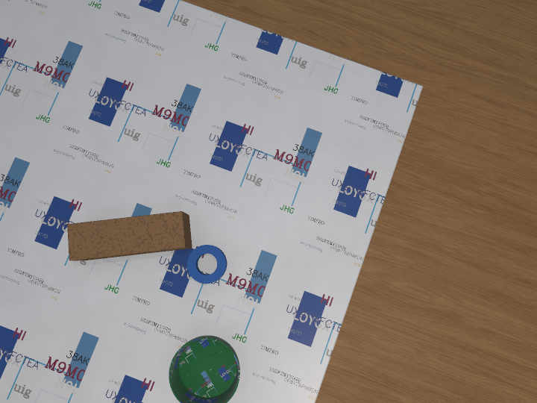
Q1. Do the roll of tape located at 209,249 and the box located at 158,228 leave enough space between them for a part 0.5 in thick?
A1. no

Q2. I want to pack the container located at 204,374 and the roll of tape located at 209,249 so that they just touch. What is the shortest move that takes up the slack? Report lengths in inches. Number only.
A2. 2.9

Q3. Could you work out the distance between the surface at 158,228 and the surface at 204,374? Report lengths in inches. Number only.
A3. 9.0

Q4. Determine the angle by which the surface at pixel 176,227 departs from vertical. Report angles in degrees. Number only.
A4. 90

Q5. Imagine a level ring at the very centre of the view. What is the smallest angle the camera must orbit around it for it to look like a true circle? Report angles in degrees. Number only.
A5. 7

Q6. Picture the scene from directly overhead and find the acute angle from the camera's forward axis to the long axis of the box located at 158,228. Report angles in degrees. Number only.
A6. 80

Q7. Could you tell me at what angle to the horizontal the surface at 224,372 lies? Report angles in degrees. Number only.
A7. 0

